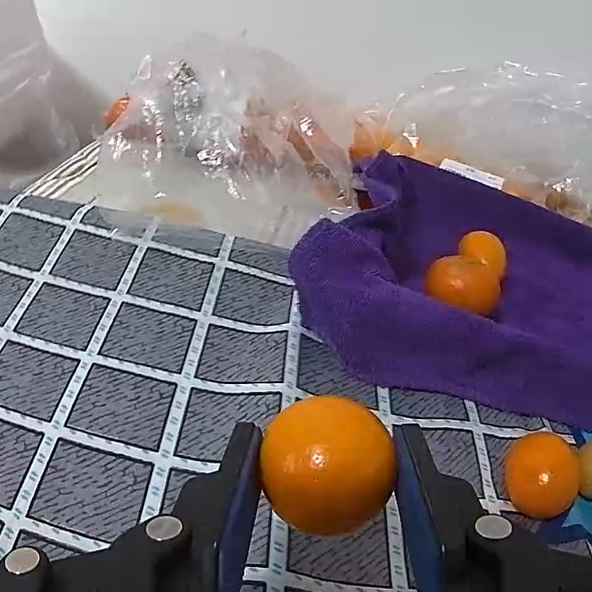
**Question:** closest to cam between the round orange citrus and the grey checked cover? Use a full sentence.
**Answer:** From the camera's viewpoint, the closer of the round orange citrus and the grey checked cover is the round orange citrus.

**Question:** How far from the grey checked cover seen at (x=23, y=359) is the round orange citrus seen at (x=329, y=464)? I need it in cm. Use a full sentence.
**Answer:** The segment joining the round orange citrus and the grey checked cover has a length of 14.2 cm.

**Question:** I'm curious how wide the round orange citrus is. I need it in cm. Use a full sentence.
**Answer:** In reality, the round orange citrus is 3.1 cm wide.

